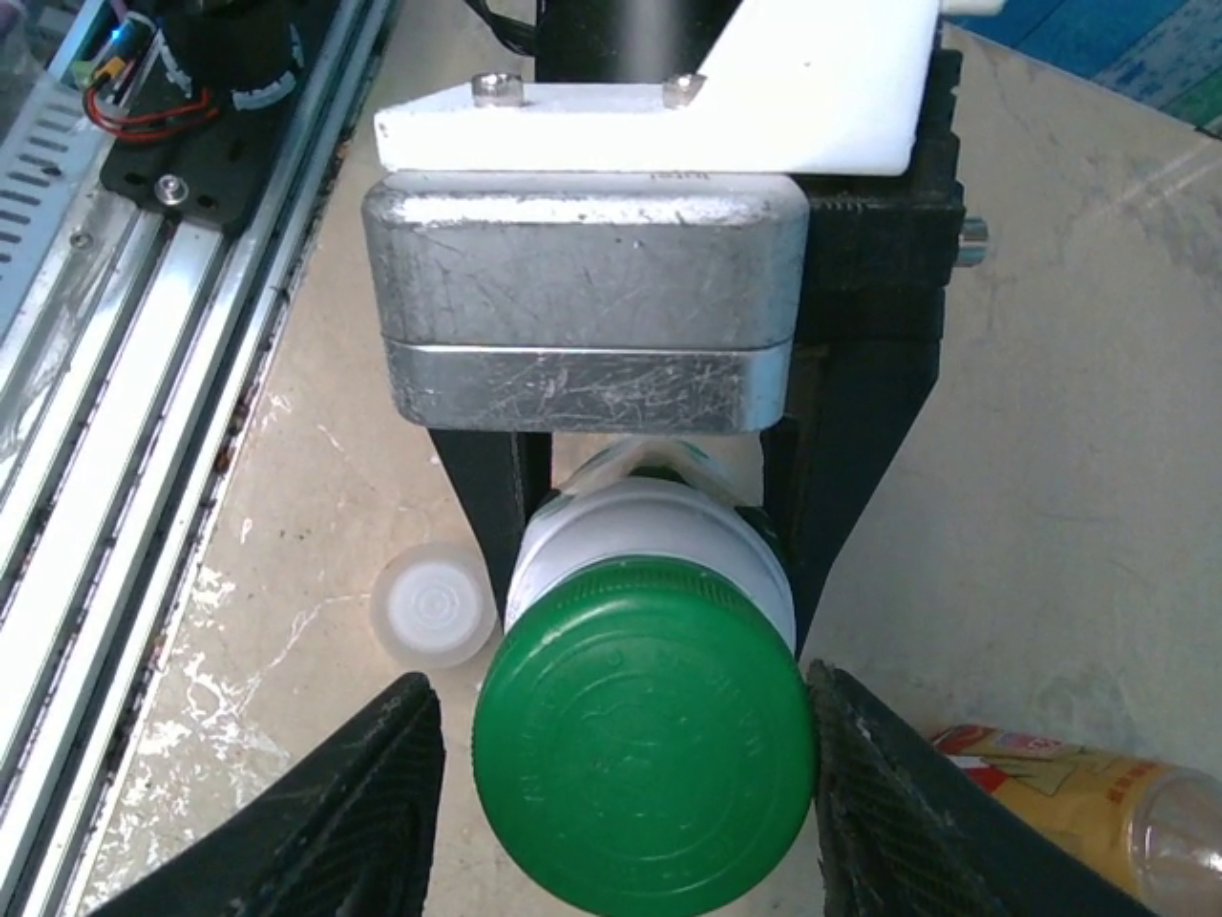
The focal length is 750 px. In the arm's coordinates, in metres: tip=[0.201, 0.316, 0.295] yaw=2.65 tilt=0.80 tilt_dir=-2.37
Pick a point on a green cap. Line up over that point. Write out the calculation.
Green cap: pixel (646, 761)
Spot straight below the gripper: (622, 709)
Offset right in the picture: about -0.001 m
Offset up in the picture: about -0.005 m
Picture right, in the arm's axes = (cos(yaw), sin(yaw)) = (cos(2.65), sin(2.65)) = (-0.882, 0.472)
Picture up, in the arm's axes = (-sin(yaw), cos(yaw)) = (-0.472, -0.882)
Move = offset right * picture right + offset up * picture up = -0.001 * (-0.882, 0.472) + (-0.005) * (-0.472, -0.882) = (0.003, 0.004) m
Target = tip + move = (0.201, 0.316) + (0.003, 0.004) = (0.204, 0.320) m
Length of the move = sqrt(0.003^2 + 0.004^2) = 0.005 m
Already lined up (within 0.02 m)? 0.005 < 0.02, so yes
